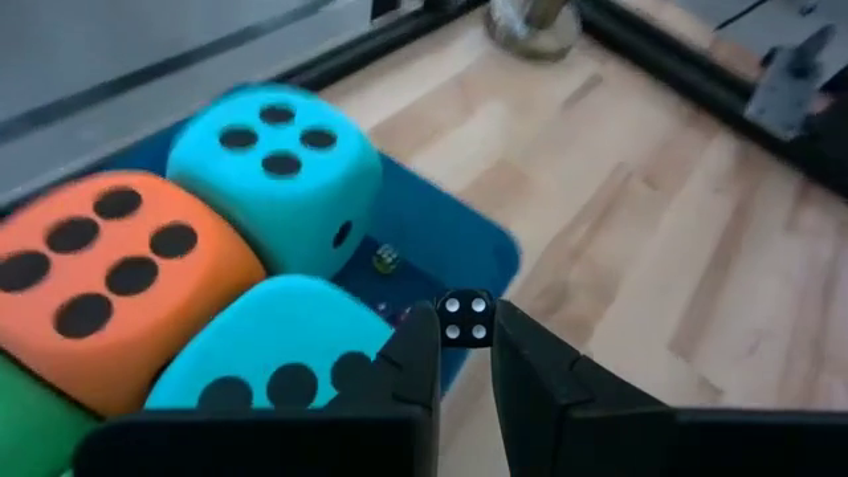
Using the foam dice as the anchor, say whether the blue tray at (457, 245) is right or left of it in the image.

Right.

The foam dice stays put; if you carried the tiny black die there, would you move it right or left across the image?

Left.

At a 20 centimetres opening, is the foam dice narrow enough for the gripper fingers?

Yes.

